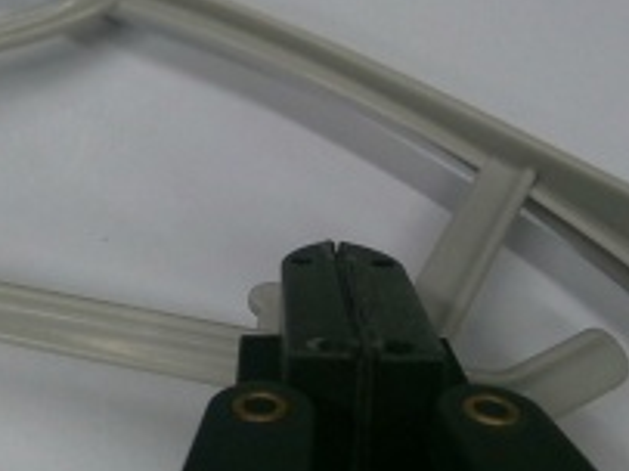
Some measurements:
Between the spot at pixel column 438, row 140 and the spot at pixel column 469, row 32, what's closest to the camera?
(A) the spot at pixel column 469, row 32
(B) the spot at pixel column 438, row 140
Answer: B
Between the spot at pixel column 91, row 23 and the spot at pixel column 469, row 422, what's closest to the camera?
(A) the spot at pixel column 469, row 422
(B) the spot at pixel column 91, row 23
Answer: A
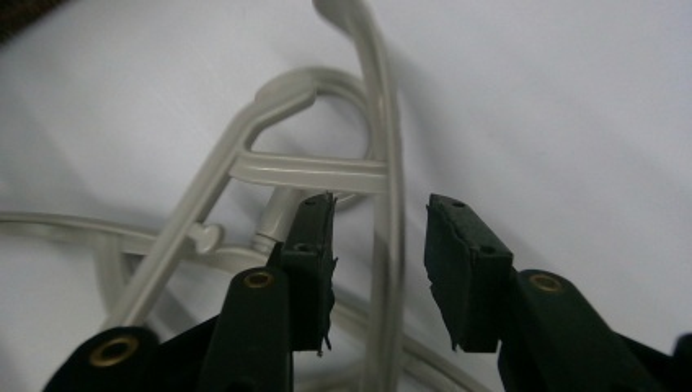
Between the spot at pixel column 214, row 291 and the spot at pixel column 134, row 74, what's closest to the camera?
(A) the spot at pixel column 134, row 74
(B) the spot at pixel column 214, row 291
Answer: B
Between the spot at pixel column 150, row 231 and the spot at pixel column 291, row 180, what's closest to the camera?
(A) the spot at pixel column 291, row 180
(B) the spot at pixel column 150, row 231
Answer: A
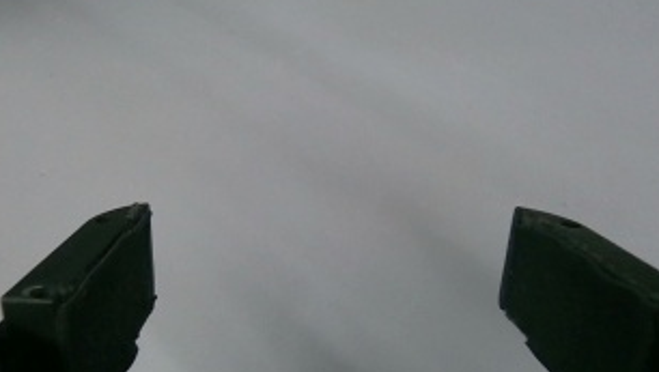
Between the spot at pixel column 507, row 162 and the spot at pixel column 390, row 293, what's closest to the camera?
(A) the spot at pixel column 507, row 162
(B) the spot at pixel column 390, row 293
Answer: B
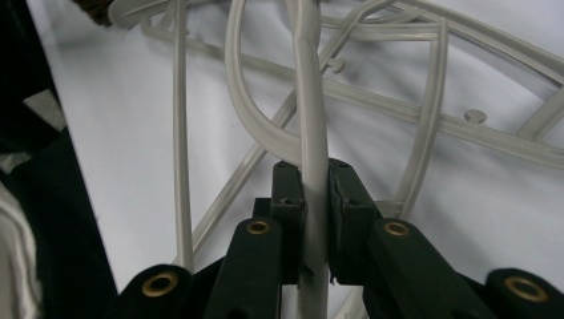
Between the spot at pixel column 268, row 76 and the spot at pixel column 367, row 95, what's closest to the camera?
(A) the spot at pixel column 367, row 95
(B) the spot at pixel column 268, row 76
Answer: A
